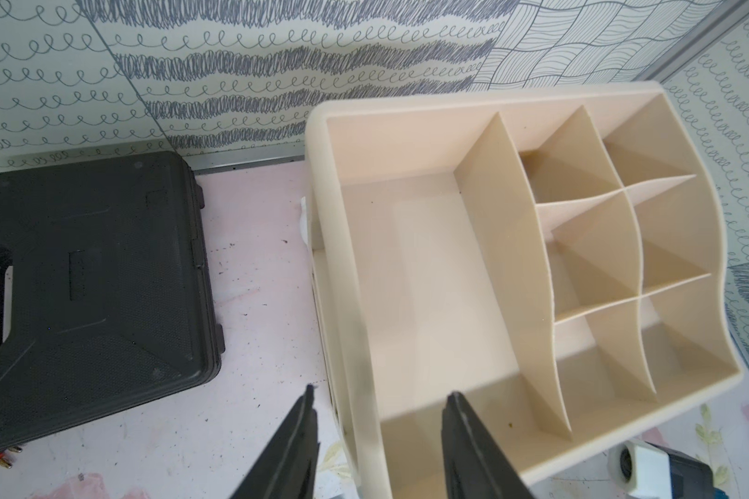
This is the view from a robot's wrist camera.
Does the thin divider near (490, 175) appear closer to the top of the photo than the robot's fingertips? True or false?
True.

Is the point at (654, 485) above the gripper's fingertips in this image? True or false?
False.

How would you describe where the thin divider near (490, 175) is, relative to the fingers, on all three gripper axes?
Right by 5.9 cm, then up by 3.9 cm, then forward by 10.3 cm.

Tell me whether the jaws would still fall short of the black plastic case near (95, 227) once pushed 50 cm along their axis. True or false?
False.

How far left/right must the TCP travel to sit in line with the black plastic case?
Left by 27.1 cm.

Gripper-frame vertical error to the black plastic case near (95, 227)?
Down by 3.9 cm.

